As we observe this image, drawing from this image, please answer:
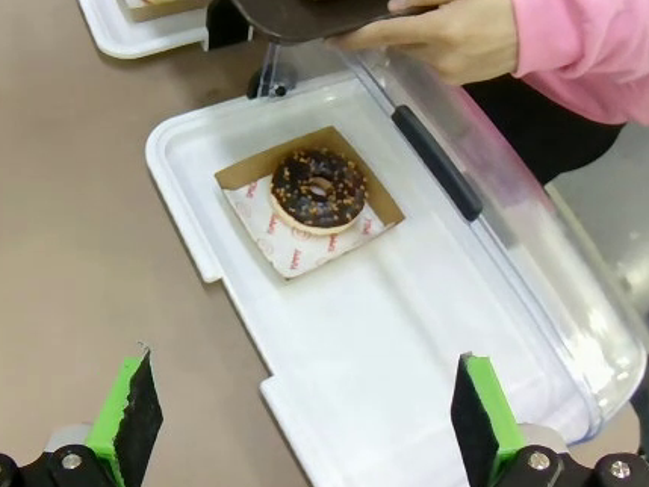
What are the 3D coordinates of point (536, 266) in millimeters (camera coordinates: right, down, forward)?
(139, 16, 340)

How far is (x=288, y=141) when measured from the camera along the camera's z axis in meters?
0.54

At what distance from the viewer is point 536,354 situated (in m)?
0.53

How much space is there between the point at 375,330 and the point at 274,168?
0.19 metres

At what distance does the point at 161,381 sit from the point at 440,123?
0.31 meters

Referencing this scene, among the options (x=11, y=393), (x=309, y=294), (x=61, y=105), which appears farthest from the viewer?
(x=61, y=105)

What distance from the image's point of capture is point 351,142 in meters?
0.59

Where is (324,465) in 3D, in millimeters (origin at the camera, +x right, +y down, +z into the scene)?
(1, 179, 418)

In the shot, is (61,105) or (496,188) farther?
(61,105)

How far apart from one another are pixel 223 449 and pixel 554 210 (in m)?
0.32

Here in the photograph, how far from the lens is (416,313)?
51.5cm

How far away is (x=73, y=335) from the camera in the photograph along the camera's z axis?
0.44 m

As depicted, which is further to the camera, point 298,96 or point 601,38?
point 298,96

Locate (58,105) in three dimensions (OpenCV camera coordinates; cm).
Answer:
(-29.5, -15.2, 54.5)

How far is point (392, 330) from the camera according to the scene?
50.2 cm

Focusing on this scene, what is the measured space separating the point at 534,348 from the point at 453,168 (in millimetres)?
274

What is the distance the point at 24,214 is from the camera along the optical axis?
480 mm

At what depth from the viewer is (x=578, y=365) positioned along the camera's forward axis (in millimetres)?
311

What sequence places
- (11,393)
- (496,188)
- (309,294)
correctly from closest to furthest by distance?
(496,188) < (11,393) < (309,294)

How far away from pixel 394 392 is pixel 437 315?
9.1 centimetres

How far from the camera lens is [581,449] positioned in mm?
487

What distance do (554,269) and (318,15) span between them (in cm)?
25.5

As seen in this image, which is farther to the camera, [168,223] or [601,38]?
[168,223]
